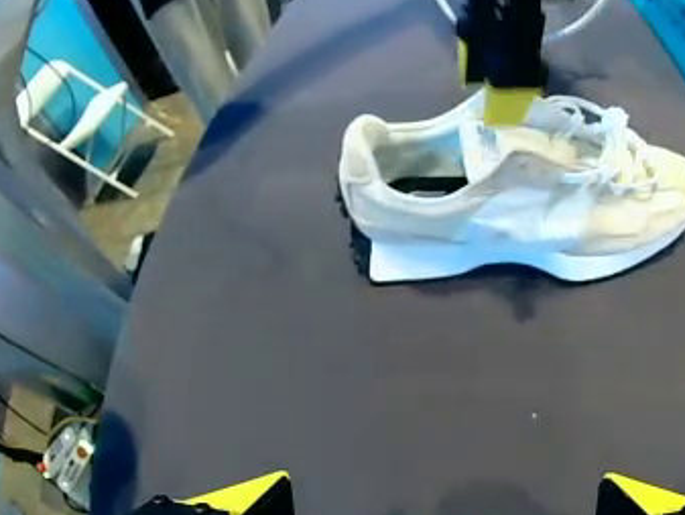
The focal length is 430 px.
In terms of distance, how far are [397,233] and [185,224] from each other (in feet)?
0.91

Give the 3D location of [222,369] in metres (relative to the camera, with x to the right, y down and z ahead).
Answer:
(-0.105, 0.090, 0.346)

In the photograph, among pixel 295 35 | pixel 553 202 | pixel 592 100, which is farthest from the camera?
pixel 295 35

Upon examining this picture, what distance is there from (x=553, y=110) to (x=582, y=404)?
8.16 inches

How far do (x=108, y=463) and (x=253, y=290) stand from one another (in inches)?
8.76

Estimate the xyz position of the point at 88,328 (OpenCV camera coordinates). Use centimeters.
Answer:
(-45.2, 9.9, 64.8)

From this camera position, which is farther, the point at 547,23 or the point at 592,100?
the point at 547,23

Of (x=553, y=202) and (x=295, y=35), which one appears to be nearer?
(x=553, y=202)

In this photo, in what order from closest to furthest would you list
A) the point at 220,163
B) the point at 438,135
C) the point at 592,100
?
the point at 438,135
the point at 592,100
the point at 220,163

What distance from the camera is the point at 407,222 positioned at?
282mm

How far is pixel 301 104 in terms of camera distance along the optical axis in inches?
20.80

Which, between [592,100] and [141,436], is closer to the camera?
[141,436]

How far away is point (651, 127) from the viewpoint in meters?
0.36

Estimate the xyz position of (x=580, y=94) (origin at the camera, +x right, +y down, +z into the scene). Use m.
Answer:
(0.254, -0.197, 0.409)

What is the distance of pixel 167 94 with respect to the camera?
8.503ft

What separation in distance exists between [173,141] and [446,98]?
6.715ft

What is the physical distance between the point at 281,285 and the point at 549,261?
0.22 meters

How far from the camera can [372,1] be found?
0.69 meters

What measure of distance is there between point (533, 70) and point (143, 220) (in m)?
1.94

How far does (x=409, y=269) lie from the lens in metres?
0.33

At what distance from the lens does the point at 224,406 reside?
327 mm

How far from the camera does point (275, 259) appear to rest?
0.39m

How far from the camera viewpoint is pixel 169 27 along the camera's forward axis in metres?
1.11
